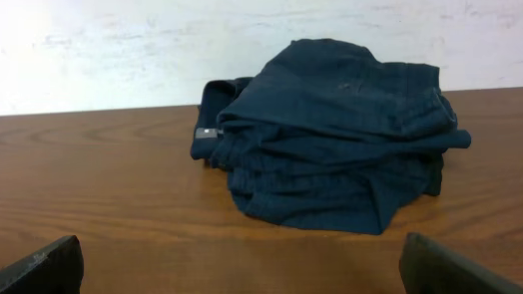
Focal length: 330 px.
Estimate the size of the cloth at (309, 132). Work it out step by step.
Physical size ≈ 31.3 cm
Endpoints: (200, 111), (442, 159)
Apparent size = √((442 − 200)² + (159 − 111)²) = 247 px
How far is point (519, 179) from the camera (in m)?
0.35
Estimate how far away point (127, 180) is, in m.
0.43
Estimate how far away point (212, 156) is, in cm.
37.9
